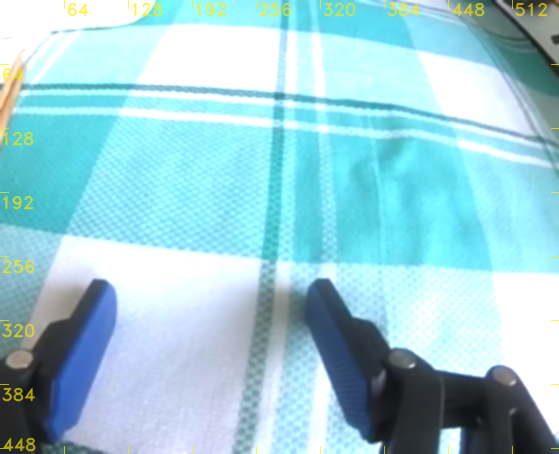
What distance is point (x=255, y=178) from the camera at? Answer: 0.152 m
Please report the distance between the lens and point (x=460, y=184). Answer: 0.165 m
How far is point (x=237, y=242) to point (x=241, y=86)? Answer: 0.095 m
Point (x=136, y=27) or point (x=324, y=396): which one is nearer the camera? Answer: point (x=324, y=396)
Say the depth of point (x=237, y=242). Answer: 0.135 m
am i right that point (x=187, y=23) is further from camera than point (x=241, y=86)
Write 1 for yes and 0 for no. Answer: 1
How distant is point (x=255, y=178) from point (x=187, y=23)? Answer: 0.148 m
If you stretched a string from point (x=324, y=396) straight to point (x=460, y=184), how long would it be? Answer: 0.116 m
